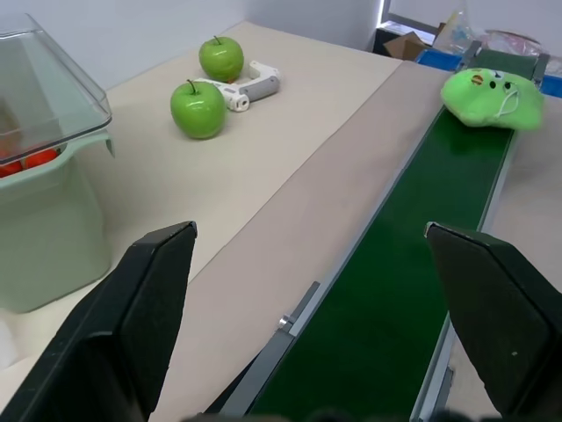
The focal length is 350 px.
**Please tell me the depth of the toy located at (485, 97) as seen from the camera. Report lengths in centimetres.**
35.3 cm from the camera.

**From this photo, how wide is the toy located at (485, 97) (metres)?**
Approximately 0.056 m.

